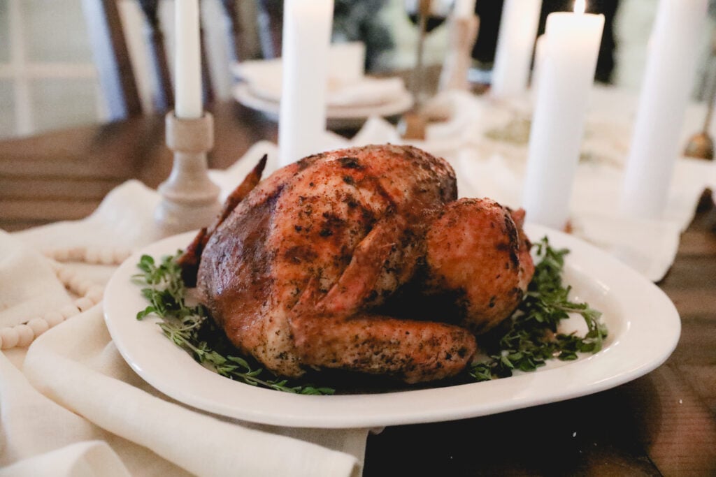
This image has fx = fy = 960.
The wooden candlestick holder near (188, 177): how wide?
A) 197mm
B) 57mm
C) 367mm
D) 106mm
B) 57mm
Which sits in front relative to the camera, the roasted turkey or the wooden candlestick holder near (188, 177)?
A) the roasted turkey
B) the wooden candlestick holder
A) the roasted turkey
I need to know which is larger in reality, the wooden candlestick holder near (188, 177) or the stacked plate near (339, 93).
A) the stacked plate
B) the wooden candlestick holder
A) the stacked plate
